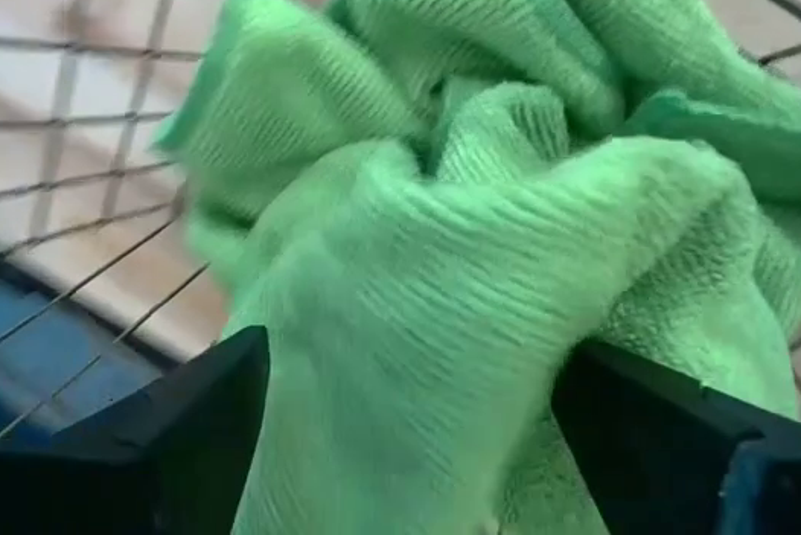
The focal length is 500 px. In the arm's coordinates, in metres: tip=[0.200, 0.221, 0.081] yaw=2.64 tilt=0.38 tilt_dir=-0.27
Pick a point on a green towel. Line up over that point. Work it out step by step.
Green towel: pixel (510, 174)
Going straight down, the gripper lands at: (413, 344)
Error right in the image: about 0.016 m
Error up in the image: about 0.041 m
Image right, in the arm's axes = (cos(yaw), sin(yaw)) = (cos(2.64), sin(2.64)) = (-0.877, 0.481)
Image up, in the arm's axes = (-sin(yaw), cos(yaw)) = (-0.481, -0.877)
Move = error right * image right + error up * image up = 0.016 * (-0.877, 0.481) + 0.041 * (-0.481, -0.877) = (-0.034, -0.028) m
Goal = tip + move = (0.200, 0.221) + (-0.034, -0.028) = (0.166, 0.193) m
Distance to move = sqrt((-0.034)^2 + (-0.028)^2) = 0.044 m
Lined up before the move (within 0.02 m)? 0.044 >= 0.02, so no
